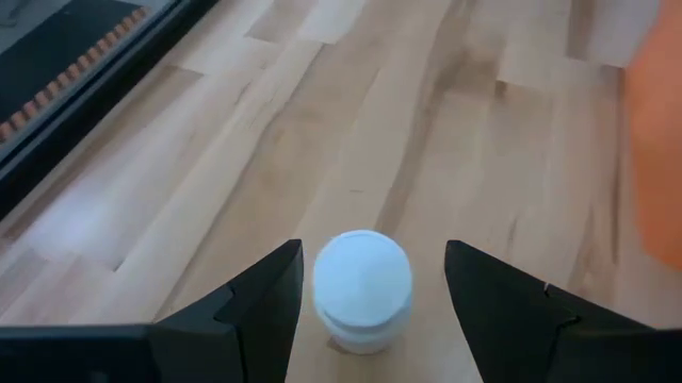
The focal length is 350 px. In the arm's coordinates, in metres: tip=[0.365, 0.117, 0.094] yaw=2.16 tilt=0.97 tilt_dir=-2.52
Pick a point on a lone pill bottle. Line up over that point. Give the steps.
Lone pill bottle: pixel (362, 287)
Where the gripper would land: (374, 278)
Error right in the picture ≈ -0.004 m
Error up in the picture ≈ -0.004 m
Picture right, in the arm's axes = (cos(yaw), sin(yaw)) = (cos(2.16), sin(2.16)) = (-0.556, 0.831)
Picture up, in the arm's axes = (-sin(yaw), cos(yaw)) = (-0.831, -0.556)
Move = error right × picture right + error up × picture up = -0.004 × (-0.556, 0.831) + (-0.004) × (-0.831, -0.556) = (0.006, -0.001) m
Goal = tip + move = (0.365, 0.117) + (0.006, -0.001) = (0.371, 0.116) m
Length of the move = √(0.006² + (-0.001)²) = 0.006 m
Lined up before the move (within 0.02 m)? 0.006 < 0.02, so yes
